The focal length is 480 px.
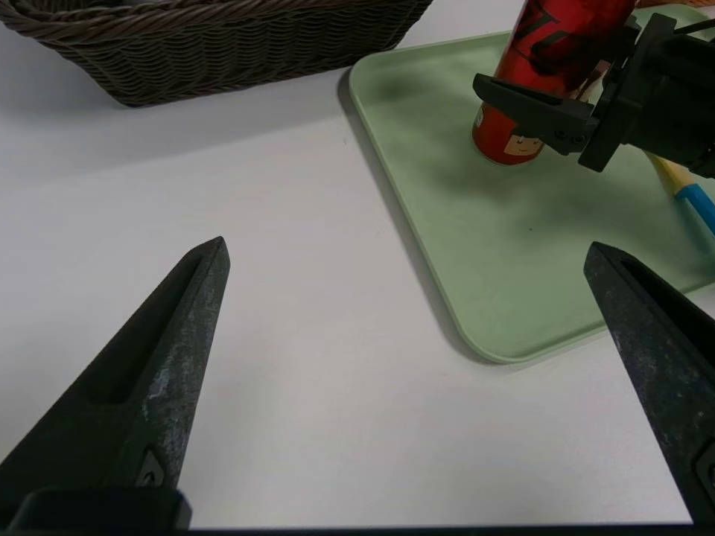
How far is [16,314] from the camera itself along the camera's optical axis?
11.32 inches

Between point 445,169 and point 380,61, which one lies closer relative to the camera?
point 445,169

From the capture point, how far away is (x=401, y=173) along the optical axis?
0.35 meters

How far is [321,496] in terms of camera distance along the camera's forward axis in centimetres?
26.1

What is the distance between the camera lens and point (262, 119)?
367mm

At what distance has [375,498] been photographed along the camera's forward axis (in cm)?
26.3

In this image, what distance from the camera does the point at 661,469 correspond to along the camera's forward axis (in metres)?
0.28

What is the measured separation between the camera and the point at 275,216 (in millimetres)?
333

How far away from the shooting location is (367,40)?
37.1 cm

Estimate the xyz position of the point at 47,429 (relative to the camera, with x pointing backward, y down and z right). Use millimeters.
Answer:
(-66, 22, -43)

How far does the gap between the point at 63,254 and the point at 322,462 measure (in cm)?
20.7

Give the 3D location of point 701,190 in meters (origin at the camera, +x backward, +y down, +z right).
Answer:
(-0.358, -0.059, 0.264)

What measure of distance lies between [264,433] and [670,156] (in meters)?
0.29

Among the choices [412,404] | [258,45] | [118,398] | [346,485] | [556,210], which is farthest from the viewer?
[556,210]

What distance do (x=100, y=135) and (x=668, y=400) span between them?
37.4 centimetres

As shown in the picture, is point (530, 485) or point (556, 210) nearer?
point (530, 485)

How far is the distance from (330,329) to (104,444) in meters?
0.24

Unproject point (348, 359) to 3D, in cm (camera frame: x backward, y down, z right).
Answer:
(-29.5, 5.6, -0.5)

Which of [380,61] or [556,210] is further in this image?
[380,61]

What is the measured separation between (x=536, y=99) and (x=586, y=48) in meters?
0.04

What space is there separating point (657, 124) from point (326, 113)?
0.23 meters

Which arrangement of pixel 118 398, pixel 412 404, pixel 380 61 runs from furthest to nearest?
1. pixel 380 61
2. pixel 412 404
3. pixel 118 398

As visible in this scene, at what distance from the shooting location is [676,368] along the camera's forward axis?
8.6 cm
